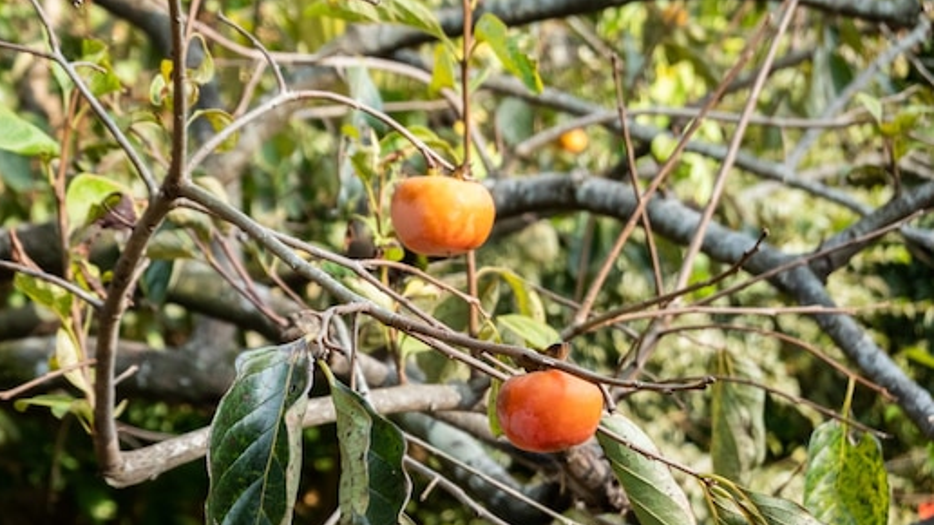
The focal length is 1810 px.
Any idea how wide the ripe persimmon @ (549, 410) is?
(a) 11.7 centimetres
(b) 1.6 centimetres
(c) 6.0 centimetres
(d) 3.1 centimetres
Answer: (c)
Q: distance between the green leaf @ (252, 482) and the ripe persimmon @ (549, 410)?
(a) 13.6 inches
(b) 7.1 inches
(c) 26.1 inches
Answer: (b)
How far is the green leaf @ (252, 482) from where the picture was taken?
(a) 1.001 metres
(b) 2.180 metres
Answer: (a)
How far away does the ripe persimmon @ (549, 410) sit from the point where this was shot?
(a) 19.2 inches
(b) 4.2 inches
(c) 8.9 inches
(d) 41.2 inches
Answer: (d)
